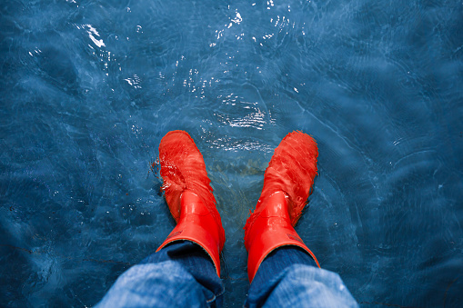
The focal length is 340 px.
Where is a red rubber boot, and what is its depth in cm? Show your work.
Pixel: (281, 199)
Opposite edges: (250, 281), (305, 134)
Size in pixels = sqrt((305 - 250)^2 + (281 - 134)^2) = 157 px
Real size: about 29.3 cm
Depth = focal length * real size / size in pixels = 340 * 29.3 / 157 = 63.5 cm
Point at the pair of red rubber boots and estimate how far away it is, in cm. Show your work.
Pixel: (268, 207)
Opposite edges: (165, 194), (306, 198)
Size in pixels = sqrt((306 - 165)^2 + (198 - 194)^2) = 141 px
Real size: about 26.6 cm
Depth = focal length * real size / size in pixels = 340 * 26.6 / 141 = 64.1 cm
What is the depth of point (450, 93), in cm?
68.2
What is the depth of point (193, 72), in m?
0.690
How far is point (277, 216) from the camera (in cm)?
59.8
